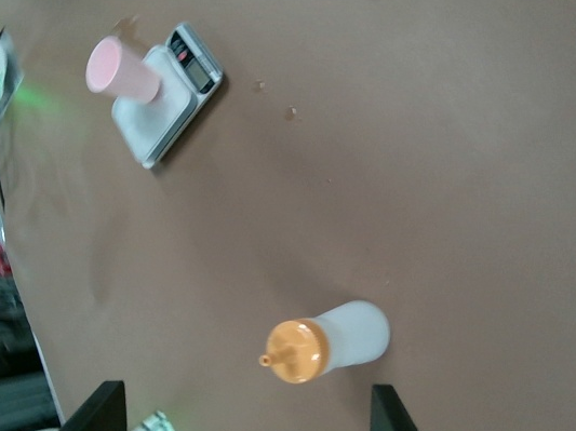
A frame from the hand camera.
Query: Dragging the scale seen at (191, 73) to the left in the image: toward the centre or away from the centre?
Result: away from the centre
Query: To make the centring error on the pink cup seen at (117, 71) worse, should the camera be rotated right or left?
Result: right
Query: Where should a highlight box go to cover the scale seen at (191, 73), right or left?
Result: left
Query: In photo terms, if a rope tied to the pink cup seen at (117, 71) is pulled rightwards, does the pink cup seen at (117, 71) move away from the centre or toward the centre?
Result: toward the centre
